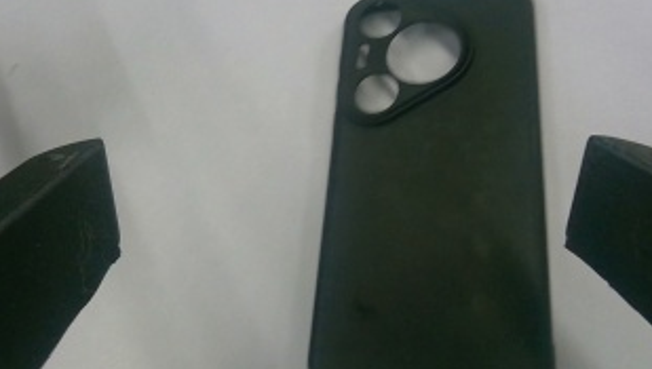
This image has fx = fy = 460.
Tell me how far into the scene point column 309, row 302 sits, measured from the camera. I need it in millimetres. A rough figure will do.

176 millimeters.

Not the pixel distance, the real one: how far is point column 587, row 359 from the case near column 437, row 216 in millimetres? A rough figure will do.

62 millimeters.

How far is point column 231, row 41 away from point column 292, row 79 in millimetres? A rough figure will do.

45 millimeters.

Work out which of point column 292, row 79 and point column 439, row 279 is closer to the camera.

Point column 439, row 279.

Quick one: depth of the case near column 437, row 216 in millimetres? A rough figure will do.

163 millimeters.

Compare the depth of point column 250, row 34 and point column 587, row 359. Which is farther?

Point column 250, row 34.

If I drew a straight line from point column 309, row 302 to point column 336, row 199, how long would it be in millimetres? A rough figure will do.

40 millimeters.

